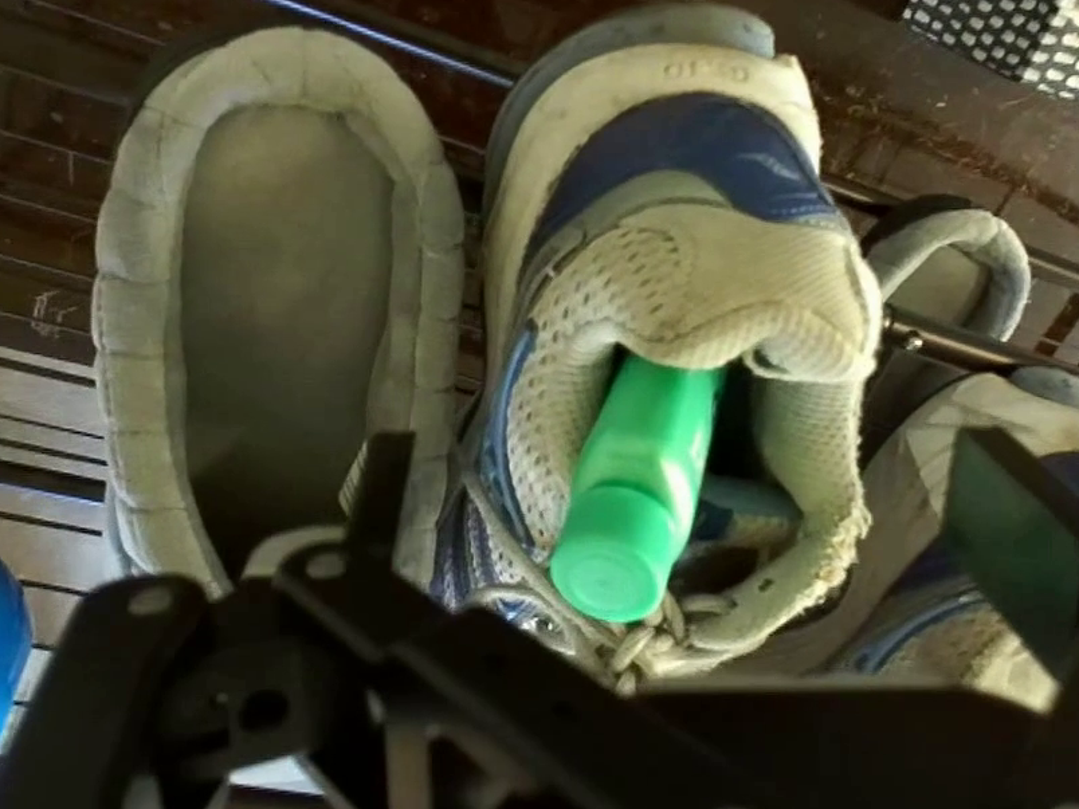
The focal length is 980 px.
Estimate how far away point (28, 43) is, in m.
0.246
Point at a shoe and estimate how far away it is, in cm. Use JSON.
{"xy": [691, 148], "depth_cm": 20.5}
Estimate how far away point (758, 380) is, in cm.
23.9
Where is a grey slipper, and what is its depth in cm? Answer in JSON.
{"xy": [281, 297], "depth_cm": 25.5}
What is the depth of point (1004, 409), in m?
0.321
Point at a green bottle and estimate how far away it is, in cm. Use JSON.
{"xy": [648, 468], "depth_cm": 19.4}
